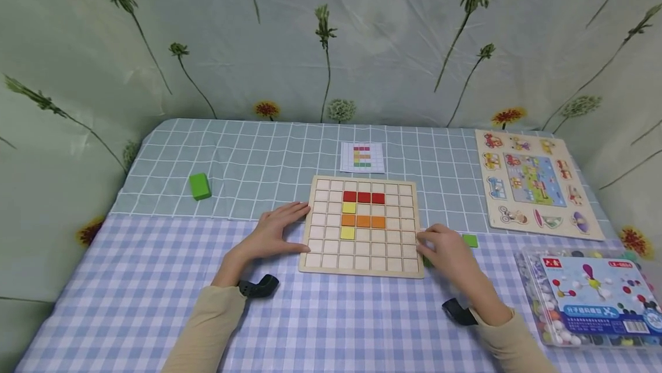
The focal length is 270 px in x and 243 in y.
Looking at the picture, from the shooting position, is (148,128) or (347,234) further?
(148,128)

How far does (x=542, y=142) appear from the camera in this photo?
63.6cm

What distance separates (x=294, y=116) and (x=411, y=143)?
12.34 inches

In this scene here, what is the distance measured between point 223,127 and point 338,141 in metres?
0.280

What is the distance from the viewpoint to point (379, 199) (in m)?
0.557

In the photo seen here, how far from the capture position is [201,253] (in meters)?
0.506

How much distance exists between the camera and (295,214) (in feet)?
1.685

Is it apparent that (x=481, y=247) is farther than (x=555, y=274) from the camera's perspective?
Yes

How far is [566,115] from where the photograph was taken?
0.671m

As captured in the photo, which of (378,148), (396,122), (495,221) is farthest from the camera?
(396,122)

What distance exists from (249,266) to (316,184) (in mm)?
216

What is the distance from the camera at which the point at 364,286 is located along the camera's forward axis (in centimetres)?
47.0

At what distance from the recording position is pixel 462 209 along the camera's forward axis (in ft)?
1.795

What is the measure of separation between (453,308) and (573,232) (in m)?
0.320

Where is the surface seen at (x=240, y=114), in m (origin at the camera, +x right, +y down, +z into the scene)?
(-0.234, -0.208, 0.728)

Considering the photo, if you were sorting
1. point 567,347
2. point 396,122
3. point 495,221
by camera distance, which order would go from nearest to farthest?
point 567,347, point 495,221, point 396,122

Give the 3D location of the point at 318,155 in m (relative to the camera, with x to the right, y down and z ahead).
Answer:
(-0.028, -0.078, 0.629)

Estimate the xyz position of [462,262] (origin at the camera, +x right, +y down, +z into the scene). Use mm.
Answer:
(199, 126, 396)

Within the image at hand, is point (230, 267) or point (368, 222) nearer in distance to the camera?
point (230, 267)

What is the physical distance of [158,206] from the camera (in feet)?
1.840

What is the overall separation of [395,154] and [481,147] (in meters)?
0.214

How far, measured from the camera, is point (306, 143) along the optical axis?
2.125 ft

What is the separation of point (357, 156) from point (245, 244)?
0.319 meters
